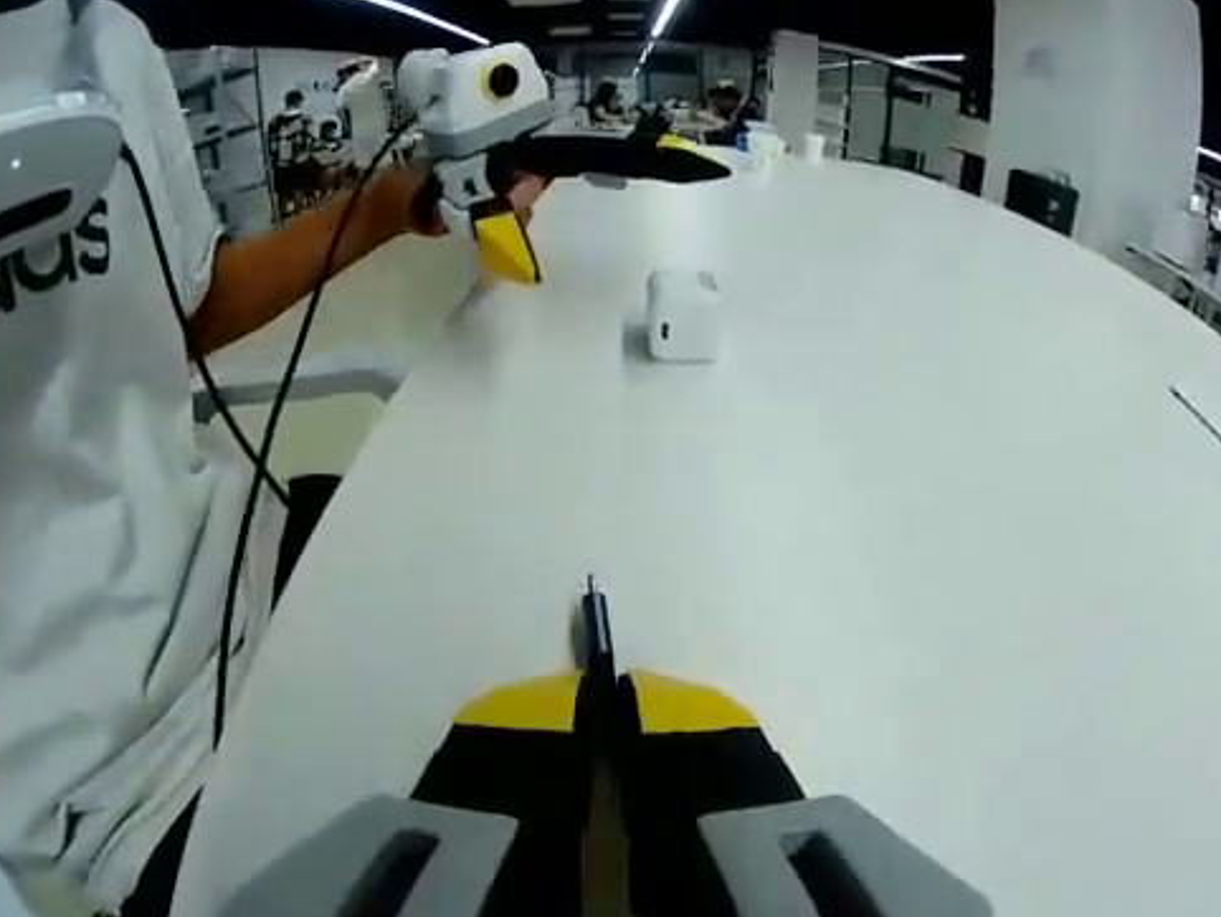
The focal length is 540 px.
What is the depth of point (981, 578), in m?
0.147
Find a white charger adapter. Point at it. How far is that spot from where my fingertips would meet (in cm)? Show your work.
Where the fingertips would meet: at (648, 662), depth ≈ 12.8 cm
White charger adapter: at (685, 295), depth ≈ 25.2 cm
Ahead = object depth - fingertip depth = 25.2 - 12.8 = 12.4 cm
Right of the fingertips ≈ 2.8 cm
Down from the fingertips ≈ -12.8 cm
Straight-line distance = sqrt(ahead^2 + right^2 + down^2) = sqrt(12.4^2 + 2.8^2 + (-12.8)^2) = 18.0 cm
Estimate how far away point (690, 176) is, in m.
0.300
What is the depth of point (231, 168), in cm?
335.7
